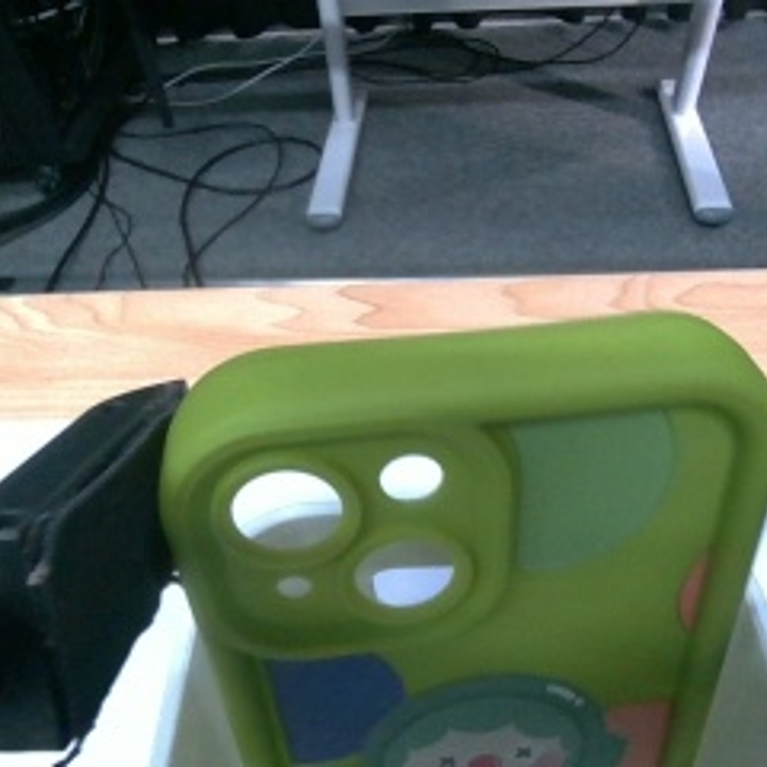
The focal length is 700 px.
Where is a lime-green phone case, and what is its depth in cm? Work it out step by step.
Pixel: (464, 503)
Edges: (167, 540), (755, 540)
Apparent span = 755 - 167 = 588 px
True span ≈ 7.1 cm
Distance from the camera = focal length * true span / apparent span = 700 * 7.1 / 588 = 8.5 cm
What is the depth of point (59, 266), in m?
1.365
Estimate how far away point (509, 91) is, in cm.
169.0
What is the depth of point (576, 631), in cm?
9.1
